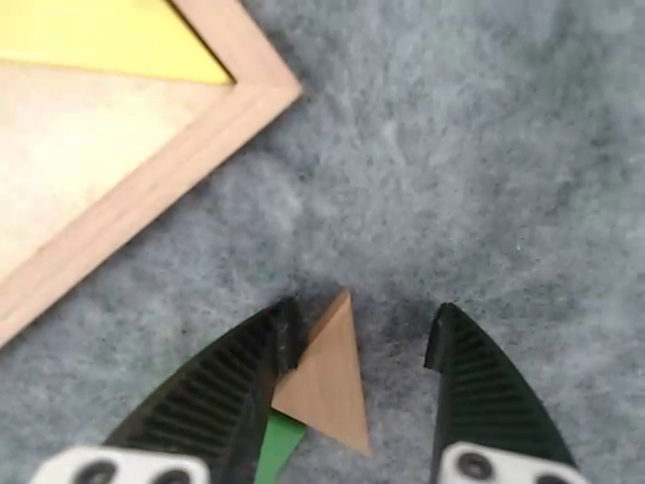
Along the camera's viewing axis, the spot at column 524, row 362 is 13.3 cm out.
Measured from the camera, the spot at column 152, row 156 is 9.8 cm away.
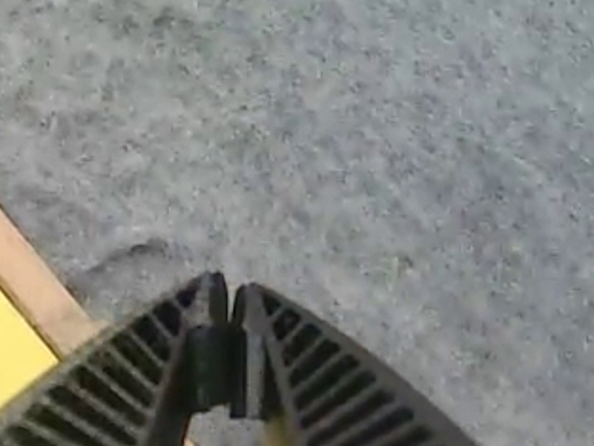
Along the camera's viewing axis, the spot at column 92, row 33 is 24.1 cm out.
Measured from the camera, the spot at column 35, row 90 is 22.4 cm away.
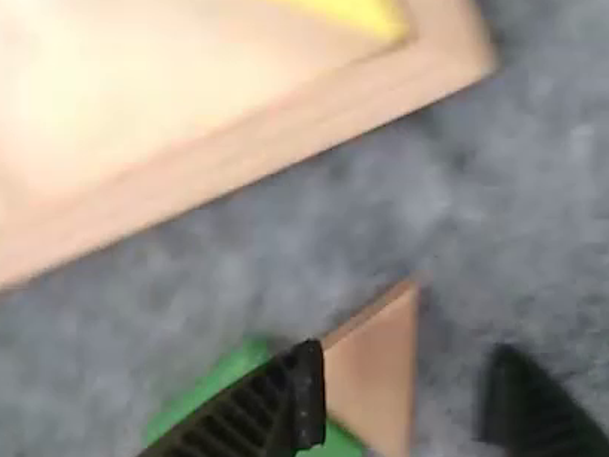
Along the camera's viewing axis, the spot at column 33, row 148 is 13.1 cm out.
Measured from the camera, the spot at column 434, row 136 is 12.3 cm away.
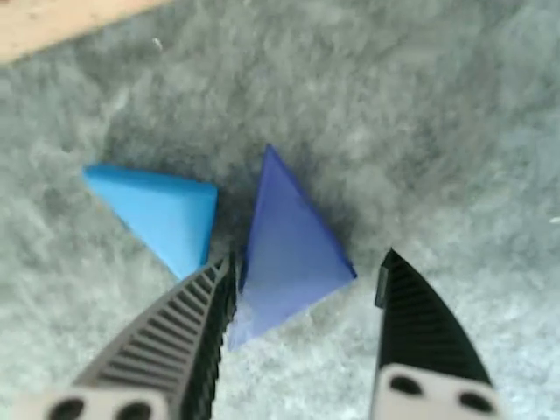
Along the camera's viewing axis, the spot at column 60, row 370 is 14.9 cm out.
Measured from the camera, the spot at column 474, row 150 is 12.0 cm away.
